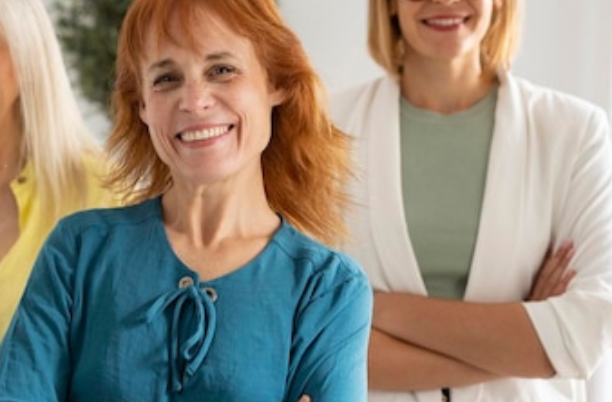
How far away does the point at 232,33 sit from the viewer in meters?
1.65

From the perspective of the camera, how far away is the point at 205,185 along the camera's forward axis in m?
1.69

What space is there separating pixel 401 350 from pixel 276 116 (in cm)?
73

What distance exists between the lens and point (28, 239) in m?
2.29

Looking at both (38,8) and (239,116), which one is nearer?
(239,116)

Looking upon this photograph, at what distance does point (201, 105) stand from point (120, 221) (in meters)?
0.18

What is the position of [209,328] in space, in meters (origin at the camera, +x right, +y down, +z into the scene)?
(-0.11, 0.14, 1.59)

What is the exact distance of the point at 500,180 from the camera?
8.13ft

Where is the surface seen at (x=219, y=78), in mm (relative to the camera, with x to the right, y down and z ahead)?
(-98, -139, 1648)

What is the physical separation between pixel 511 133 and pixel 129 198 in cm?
90

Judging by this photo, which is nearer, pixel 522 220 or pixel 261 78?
pixel 261 78

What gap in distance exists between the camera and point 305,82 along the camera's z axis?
1.74 meters

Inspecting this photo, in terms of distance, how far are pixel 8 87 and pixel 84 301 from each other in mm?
784

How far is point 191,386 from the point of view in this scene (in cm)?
159

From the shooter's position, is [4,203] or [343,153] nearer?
[343,153]

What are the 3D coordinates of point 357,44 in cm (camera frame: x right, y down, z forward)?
(19, -58, 541)

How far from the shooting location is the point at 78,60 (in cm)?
538

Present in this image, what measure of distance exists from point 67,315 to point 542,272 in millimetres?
1080

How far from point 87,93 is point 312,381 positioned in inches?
154

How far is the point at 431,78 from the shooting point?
258 cm

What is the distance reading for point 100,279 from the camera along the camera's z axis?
5.41 ft
